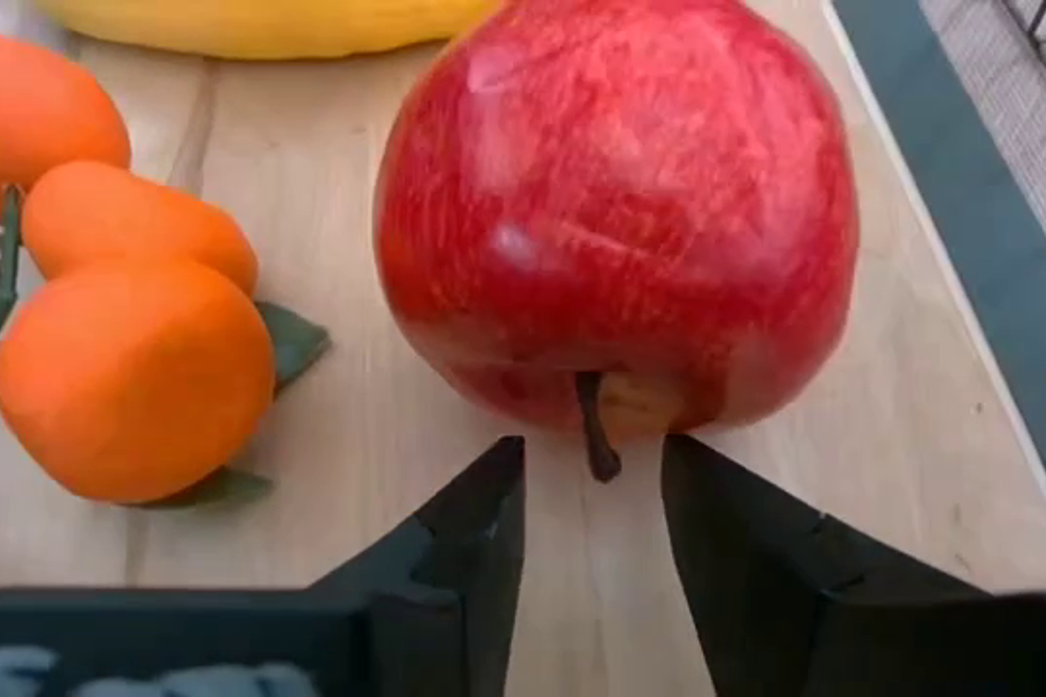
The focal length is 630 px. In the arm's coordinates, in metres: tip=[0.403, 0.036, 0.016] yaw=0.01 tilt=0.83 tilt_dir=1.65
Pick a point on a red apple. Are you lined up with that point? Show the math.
Red apple: at (616, 204)
Going straight down, the gripper lands at: (591, 458)
Gap right in the image ≈ 0.003 m
Gap up in the image ≈ 0.020 m
Image right, in the arm's axes = (cos(yaw), sin(yaw)) = (cos(0.01), sin(0.01)) = (1.000, 0.010)
Image up, in the arm's axes = (-sin(yaw), cos(yaw)) = (-0.010, 1.000)
Move = gap right × image right + gap up × image up = 0.003 × (1.000, 0.010) + 0.020 × (-0.010, 1.000) = (0.003, 0.020) m
New position = tip + move = (0.403, 0.036) + (0.003, 0.020) = (0.406, 0.056) m
Distance to move = √(0.003² + 0.020²) = 0.02022 m
Lined up (within 0.02 m)? 0.02022 ≥ 0.02, so no
